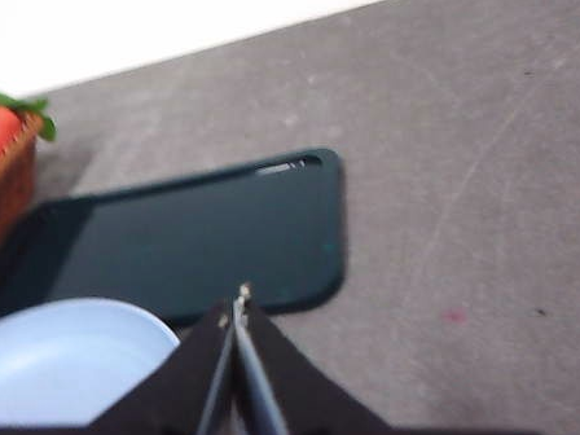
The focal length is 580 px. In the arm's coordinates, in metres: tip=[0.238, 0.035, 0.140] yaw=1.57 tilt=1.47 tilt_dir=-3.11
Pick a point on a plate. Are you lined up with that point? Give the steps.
Plate: pixel (52, 364)
Where the gripper would land if lowered straight down: below the picture
Offset right in the picture: about -0.143 m
Offset up in the picture: about 0.159 m
Picture right, in the arm's axes = (cos(yaw), sin(yaw)) = (cos(1.57), sin(1.57)) = (0.001, 1.000)
Picture up, in the arm's axes = (-sin(yaw), cos(yaw)) = (-1.000, 0.001)
Move = offset right * picture right + offset up * picture up = -0.143 * (0.001, 1.000) + 0.159 * (-1.000, 0.001) = (-0.159, -0.143) m
Goal = tip + move = (0.238, 0.035) + (-0.159, -0.143) = (0.079, -0.108) m
Length of the move = sqrt((-0.159)^2 + (-0.143)^2) = 0.214 m
Lined up (within 0.02 m)? 0.214 >= 0.02, so no
